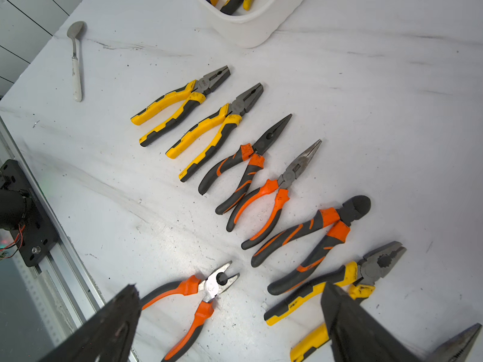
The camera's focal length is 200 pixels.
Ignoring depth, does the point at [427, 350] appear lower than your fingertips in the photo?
Yes.
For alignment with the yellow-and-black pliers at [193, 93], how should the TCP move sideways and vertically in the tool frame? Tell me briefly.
Roughly 0.063 metres to the left and 0.061 metres up.
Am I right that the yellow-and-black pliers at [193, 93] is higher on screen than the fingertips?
Yes.
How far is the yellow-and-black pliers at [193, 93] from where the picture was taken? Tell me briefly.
Estimated at 0.315 metres.
